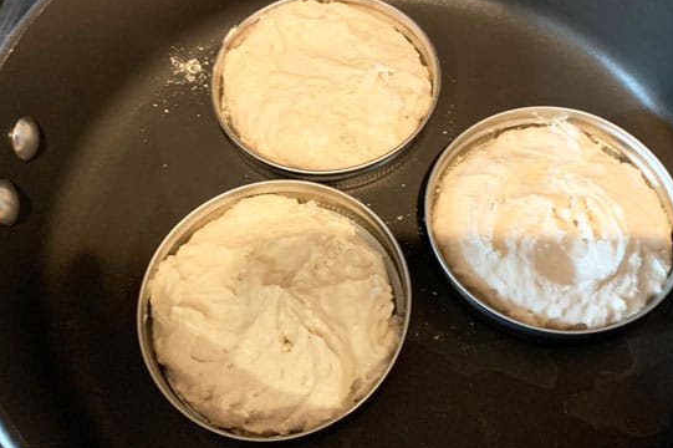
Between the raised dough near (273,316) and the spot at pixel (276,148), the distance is 72 millimeters.
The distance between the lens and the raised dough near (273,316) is 345 millimeters.
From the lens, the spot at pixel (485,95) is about 410 millimeters away.
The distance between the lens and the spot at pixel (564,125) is 392 millimeters.
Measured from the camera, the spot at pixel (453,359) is 357 millimeters away.
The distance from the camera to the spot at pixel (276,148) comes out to 384 millimeters.
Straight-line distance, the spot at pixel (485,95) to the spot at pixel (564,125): 36 millimeters.
